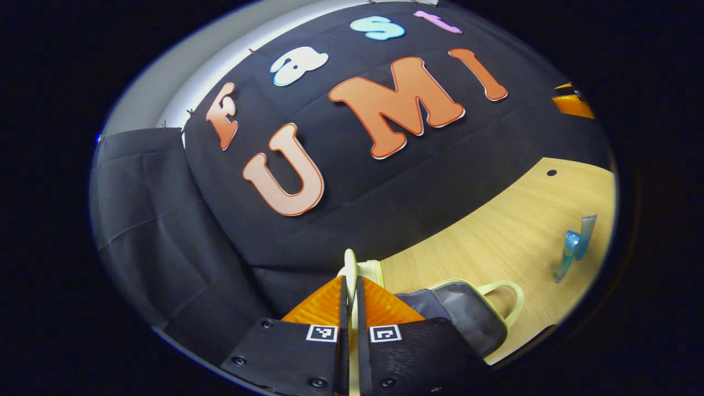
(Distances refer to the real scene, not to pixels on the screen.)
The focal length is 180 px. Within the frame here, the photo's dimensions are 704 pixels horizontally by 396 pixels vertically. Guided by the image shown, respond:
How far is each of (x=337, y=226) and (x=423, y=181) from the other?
37.2 centimetres

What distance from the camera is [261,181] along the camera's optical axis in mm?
641

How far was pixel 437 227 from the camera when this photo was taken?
2.166 ft

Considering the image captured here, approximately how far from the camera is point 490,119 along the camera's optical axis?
44.8 centimetres

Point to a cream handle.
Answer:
(508, 300)

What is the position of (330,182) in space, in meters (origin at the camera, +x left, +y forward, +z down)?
(0.074, 0.612, -0.073)

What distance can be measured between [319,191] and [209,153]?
64.9cm

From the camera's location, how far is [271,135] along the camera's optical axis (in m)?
0.581

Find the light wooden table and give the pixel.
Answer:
(522,220)

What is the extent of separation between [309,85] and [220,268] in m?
0.923

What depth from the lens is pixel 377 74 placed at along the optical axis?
459mm

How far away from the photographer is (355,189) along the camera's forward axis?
61.5cm

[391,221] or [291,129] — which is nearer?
[291,129]

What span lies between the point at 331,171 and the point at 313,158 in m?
0.083

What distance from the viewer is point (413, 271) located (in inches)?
22.01

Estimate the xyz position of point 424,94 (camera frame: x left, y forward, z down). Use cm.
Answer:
(-25.1, 46.4, -41.5)

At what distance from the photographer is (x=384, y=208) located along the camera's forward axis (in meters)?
0.637

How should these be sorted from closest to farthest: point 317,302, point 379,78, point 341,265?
point 317,302, point 379,78, point 341,265

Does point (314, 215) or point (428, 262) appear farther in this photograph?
point (314, 215)
